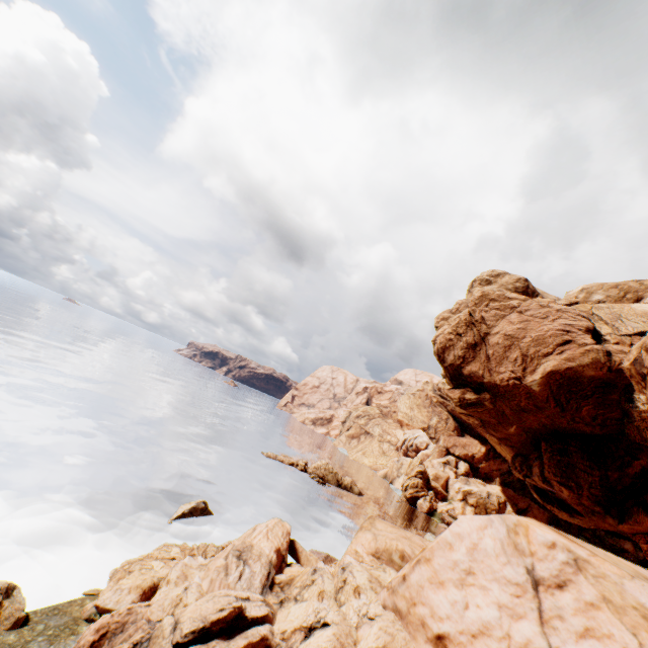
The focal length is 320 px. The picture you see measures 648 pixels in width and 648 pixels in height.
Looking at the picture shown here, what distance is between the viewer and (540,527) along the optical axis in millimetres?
9453

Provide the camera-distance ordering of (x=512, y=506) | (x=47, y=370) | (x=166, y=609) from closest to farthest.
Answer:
(x=166, y=609) < (x=47, y=370) < (x=512, y=506)

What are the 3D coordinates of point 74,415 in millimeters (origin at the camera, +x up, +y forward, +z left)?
(-9686, 34250, 26383)

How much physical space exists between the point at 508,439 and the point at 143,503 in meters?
39.9

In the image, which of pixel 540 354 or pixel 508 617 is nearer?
pixel 508 617

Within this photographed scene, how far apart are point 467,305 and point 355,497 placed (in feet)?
109

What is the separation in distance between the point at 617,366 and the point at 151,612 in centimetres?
3760

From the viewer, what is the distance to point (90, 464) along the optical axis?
84.5 feet

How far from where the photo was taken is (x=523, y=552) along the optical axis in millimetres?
9023

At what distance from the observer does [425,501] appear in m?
58.7

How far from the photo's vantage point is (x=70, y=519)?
1859 centimetres

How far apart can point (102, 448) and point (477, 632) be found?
32.2 m

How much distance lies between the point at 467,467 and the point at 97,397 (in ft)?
225

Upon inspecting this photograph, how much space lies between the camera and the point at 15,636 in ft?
37.0

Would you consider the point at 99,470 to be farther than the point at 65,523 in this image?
Yes

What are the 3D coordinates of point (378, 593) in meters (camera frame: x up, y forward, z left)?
(-8.51, 10.22, -1.71)

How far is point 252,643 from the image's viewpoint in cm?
936

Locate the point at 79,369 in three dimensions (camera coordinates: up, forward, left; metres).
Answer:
(-7.77, 55.88, 42.17)

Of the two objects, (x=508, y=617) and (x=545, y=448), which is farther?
(x=545, y=448)

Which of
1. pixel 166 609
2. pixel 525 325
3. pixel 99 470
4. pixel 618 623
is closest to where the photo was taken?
pixel 618 623

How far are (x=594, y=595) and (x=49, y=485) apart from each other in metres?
27.8

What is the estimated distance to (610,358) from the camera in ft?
96.8

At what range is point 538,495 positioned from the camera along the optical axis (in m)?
40.1
